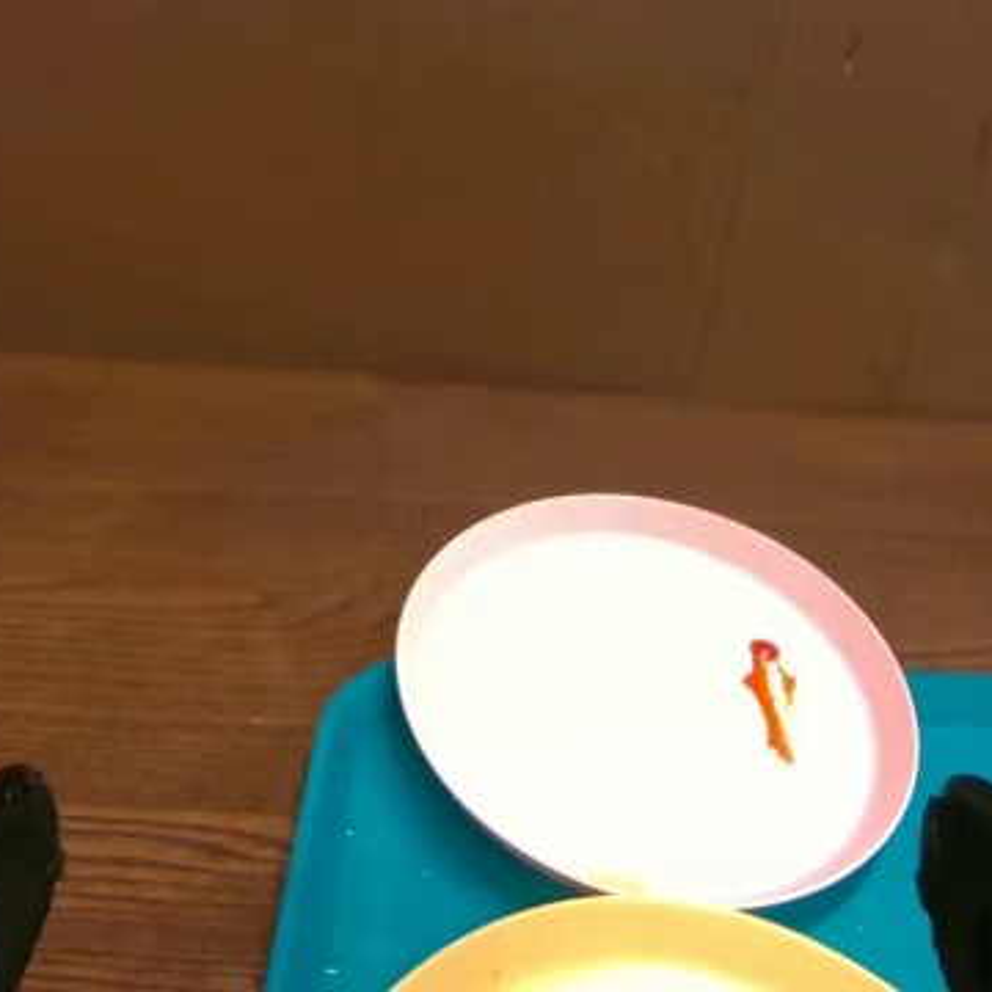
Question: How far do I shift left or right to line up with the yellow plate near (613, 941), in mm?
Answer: right by 34 millimetres

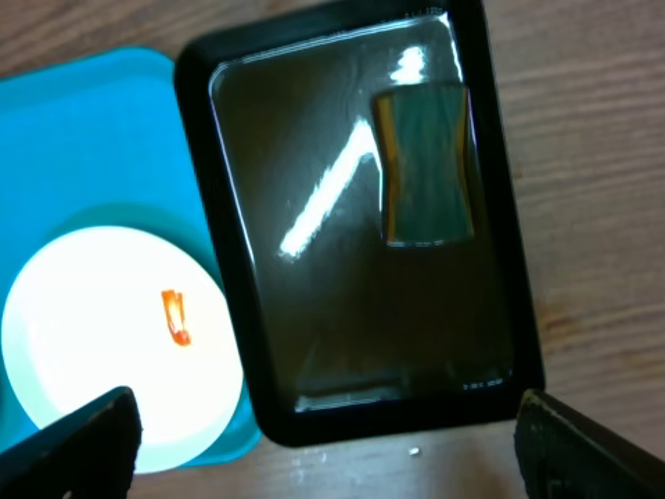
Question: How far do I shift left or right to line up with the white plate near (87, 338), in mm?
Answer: left by 186 millimetres

